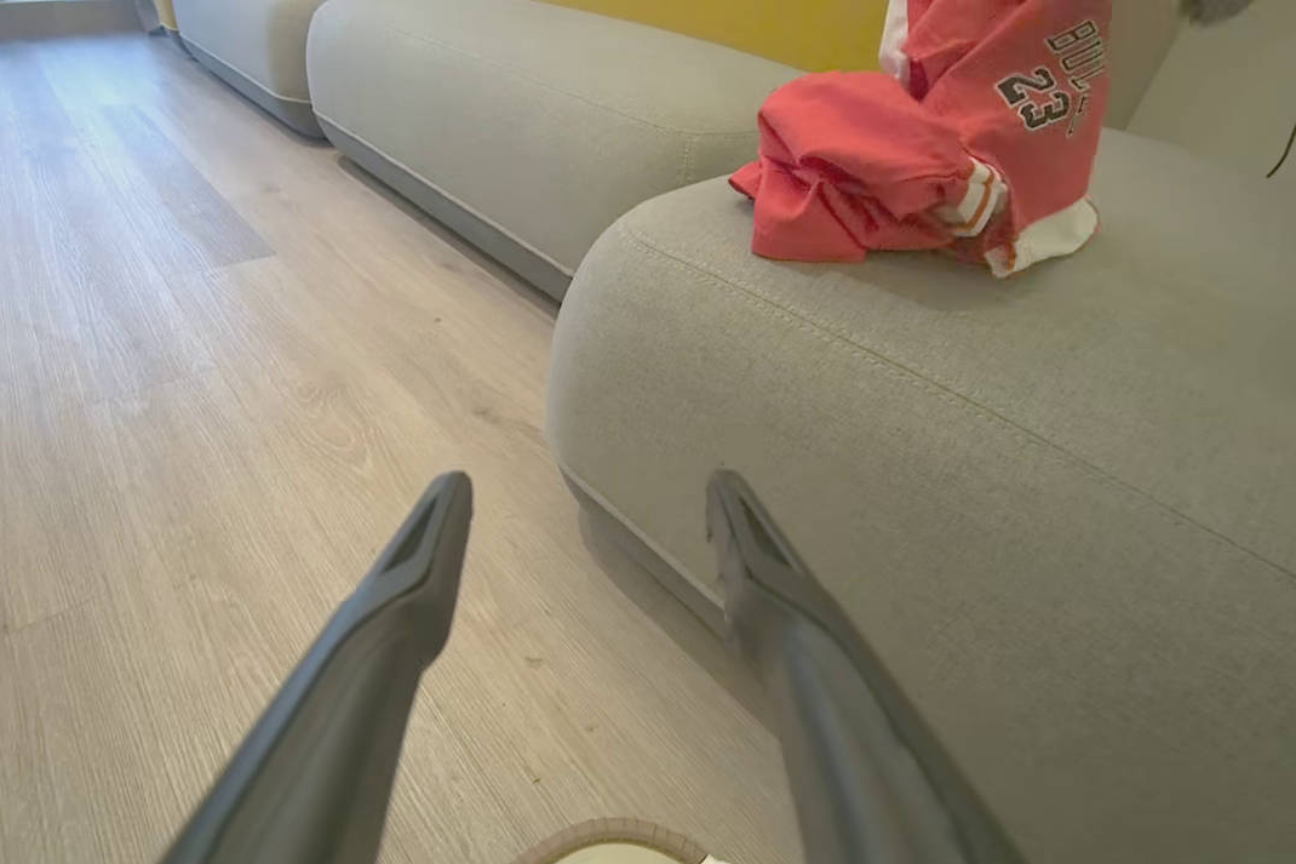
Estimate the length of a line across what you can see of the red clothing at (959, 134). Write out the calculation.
Actual size ≈ 19.0 cm
Edges: (758, 127), (1099, 140)
Apparent size = √((1099 − 758)² + (140 − 127)²) = 341 px
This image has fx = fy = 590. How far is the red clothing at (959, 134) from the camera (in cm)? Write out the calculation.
Depth = focal length × actual size ÷ apparent size = 590 × 19.0 ÷ 341 = 32.9 cm
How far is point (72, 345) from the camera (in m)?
0.791
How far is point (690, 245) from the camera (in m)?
0.407
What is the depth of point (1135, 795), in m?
0.271
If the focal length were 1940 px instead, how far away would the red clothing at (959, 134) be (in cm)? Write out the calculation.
Depth = focal length × actual size ÷ apparent size = 1940 × 19.0 ÷ 341 = 108.1 cm
